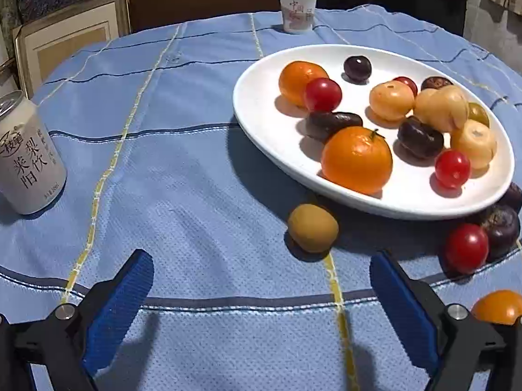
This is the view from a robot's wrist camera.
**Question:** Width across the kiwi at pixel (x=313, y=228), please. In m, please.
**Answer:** Approximately 0.030 m

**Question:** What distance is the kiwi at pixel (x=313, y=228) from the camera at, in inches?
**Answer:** Approximately 5.9 in

